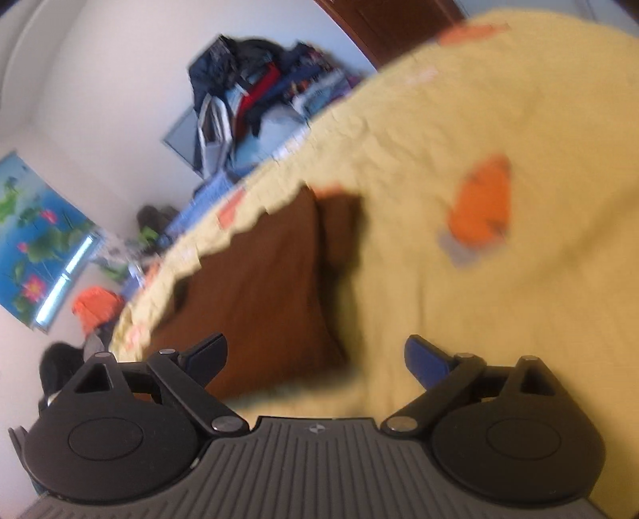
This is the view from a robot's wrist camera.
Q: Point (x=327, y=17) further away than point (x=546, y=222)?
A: Yes
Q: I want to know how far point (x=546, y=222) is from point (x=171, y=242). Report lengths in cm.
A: My estimate is 113.6 cm.
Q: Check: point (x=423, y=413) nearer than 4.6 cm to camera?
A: No
